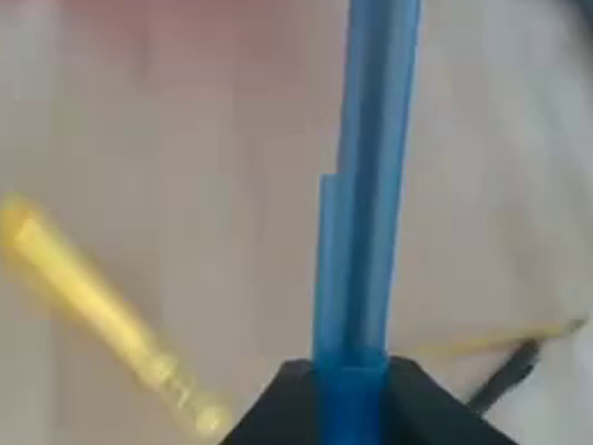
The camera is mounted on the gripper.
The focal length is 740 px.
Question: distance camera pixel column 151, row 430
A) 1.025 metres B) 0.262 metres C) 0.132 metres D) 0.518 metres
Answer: B

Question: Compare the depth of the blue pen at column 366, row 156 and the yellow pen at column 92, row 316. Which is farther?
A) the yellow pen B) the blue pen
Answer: A

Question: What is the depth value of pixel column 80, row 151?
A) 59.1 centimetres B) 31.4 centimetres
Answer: B

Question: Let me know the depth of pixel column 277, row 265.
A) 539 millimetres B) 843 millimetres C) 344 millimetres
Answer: C

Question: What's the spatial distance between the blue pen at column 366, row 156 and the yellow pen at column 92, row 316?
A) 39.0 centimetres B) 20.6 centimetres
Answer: B

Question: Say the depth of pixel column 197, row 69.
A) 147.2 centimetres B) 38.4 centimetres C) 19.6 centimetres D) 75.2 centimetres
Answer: B

